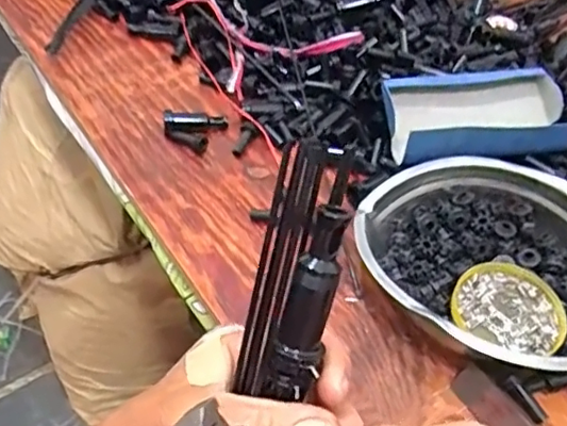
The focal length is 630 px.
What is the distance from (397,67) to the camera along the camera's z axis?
65.9 cm

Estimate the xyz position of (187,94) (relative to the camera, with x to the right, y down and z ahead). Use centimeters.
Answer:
(-10.9, -13.5, 71.5)

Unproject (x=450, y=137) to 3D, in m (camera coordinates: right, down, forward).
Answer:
(0.150, -0.067, 0.563)

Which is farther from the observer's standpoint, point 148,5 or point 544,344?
point 148,5

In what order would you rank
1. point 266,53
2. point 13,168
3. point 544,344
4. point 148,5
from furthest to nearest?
point 13,168
point 148,5
point 266,53
point 544,344

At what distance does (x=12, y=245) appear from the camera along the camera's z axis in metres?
1.087

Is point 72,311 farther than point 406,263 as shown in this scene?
Yes

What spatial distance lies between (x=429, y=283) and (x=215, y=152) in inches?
10.12

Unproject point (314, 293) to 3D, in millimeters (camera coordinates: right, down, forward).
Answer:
(12, 30, 238)

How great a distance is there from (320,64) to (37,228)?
1.960 ft

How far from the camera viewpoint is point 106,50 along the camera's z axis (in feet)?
2.512

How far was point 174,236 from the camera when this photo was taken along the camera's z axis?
56.3 centimetres

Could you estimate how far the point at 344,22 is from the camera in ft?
2.477

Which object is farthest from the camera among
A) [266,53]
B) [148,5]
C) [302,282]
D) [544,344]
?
[148,5]

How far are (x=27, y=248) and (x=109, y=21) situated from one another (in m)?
0.461

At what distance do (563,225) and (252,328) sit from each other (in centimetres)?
38.2

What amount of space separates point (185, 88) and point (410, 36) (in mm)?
261

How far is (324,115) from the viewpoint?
2.194 ft

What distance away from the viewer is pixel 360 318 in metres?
0.512

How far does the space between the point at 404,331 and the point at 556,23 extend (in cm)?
57.1

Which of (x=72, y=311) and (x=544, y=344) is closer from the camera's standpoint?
(x=544, y=344)

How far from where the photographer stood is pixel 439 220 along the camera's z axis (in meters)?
0.550

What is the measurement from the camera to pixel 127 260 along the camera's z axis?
100.0cm
